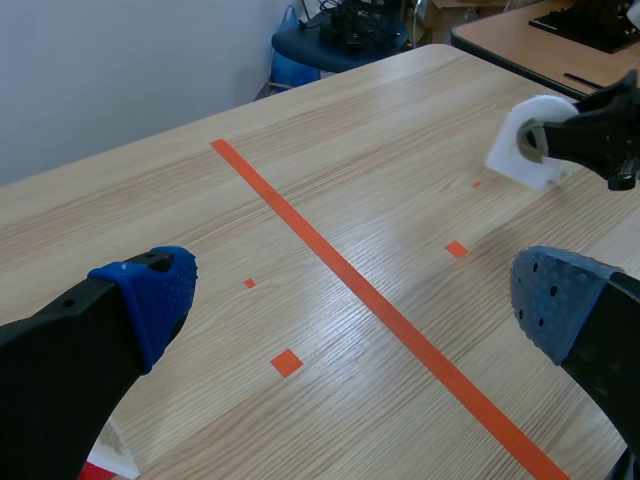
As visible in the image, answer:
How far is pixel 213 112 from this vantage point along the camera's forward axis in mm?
1467

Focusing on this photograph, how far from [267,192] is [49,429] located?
1.363 feet

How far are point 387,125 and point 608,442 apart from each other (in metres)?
0.445

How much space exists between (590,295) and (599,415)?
0.304 meters

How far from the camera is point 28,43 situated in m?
0.790

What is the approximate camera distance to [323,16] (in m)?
1.619

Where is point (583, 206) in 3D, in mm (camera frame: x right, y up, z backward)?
(314, 50, -471)

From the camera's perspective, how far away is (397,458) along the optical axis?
28.4 cm

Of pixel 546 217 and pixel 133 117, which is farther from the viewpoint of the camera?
pixel 133 117

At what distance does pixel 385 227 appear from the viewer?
0.437 m

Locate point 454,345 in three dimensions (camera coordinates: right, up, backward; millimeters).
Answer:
(115, -86, -344)

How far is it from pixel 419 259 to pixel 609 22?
0.787 m

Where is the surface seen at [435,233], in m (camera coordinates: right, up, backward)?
(0.123, 0.015, -0.432)

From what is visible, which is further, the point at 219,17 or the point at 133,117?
the point at 219,17

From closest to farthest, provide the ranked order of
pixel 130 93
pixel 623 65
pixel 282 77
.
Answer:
pixel 623 65 → pixel 130 93 → pixel 282 77

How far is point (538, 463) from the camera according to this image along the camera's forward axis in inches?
11.18

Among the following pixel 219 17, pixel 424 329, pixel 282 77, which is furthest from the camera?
pixel 282 77

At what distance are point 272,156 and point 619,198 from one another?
0.439m

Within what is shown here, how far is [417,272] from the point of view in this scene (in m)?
0.396

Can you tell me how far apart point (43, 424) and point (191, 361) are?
27.8 cm

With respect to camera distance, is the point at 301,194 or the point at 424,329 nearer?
the point at 424,329

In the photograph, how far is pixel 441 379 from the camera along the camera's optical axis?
32.4 centimetres

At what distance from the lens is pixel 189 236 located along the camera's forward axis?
16.52 inches
